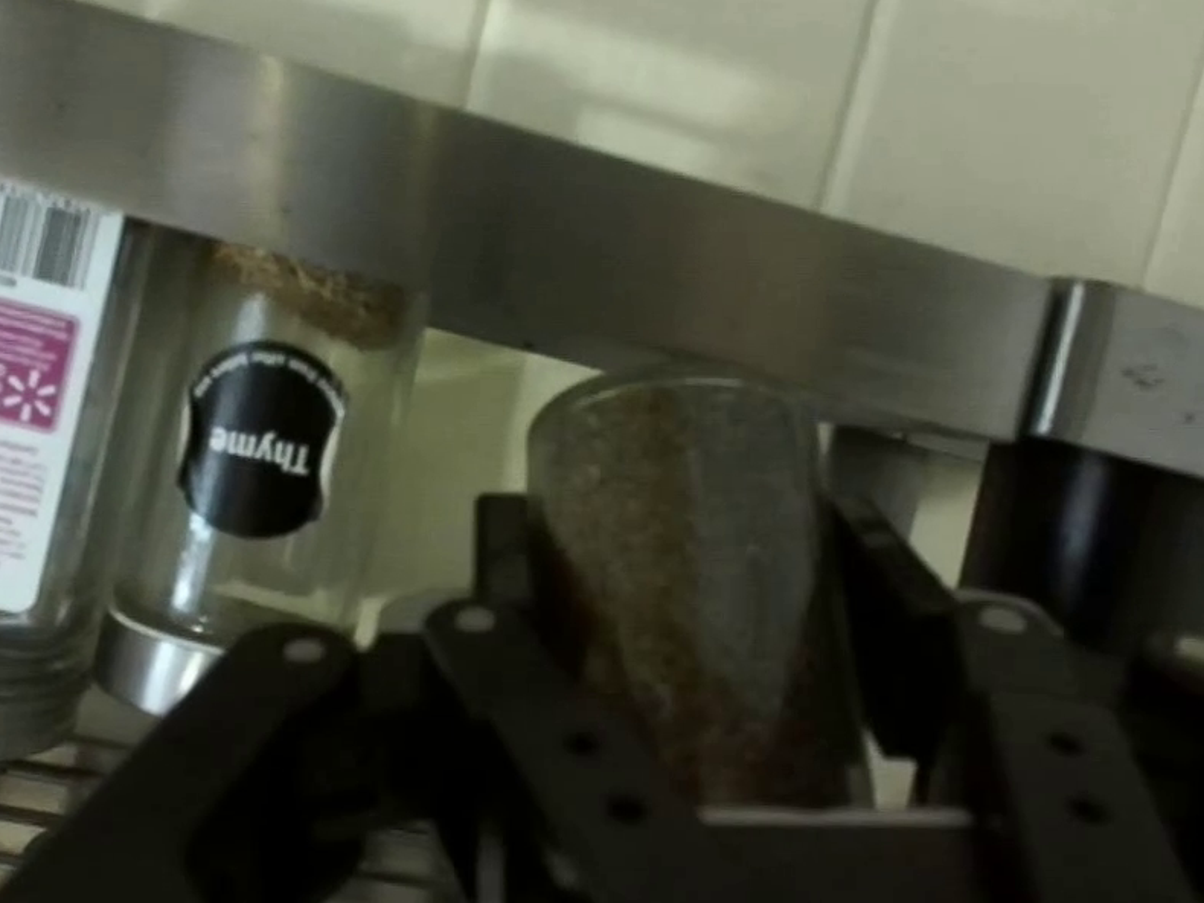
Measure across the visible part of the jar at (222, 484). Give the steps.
True span ≈ 4.2 cm
Edges: (125, 464), (374, 517)
Apparent span = √((374 − 125)² + (517 − 464)²) = 255 px
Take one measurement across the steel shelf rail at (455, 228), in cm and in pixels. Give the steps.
True span ≈ 2.6 cm
Edges: (433, 311), (485, 120)
Apparent span = √((485 − 433)² + (311 − 120)²) = 198 px
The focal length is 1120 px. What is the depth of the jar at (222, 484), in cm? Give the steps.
Distance = focal length × true span / apparent span = 1120 × 4.2 / 255 = 18.4 cm
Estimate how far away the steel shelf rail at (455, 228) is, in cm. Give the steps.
Distance = focal length × true span / apparent span = 1120 × 2.6 / 198 = 14.7 cm
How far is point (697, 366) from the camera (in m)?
0.150
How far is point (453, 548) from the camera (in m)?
0.242
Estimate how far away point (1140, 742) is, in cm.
11.5
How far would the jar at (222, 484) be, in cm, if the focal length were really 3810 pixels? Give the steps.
Distance = focal length × true span / apparent span = 3810 × 4.2 / 255 = 62.8 cm
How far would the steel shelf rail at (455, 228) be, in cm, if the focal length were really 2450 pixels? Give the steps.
Distance = focal length × true span / apparent span = 2450 × 2.6 / 198 = 32.2 cm
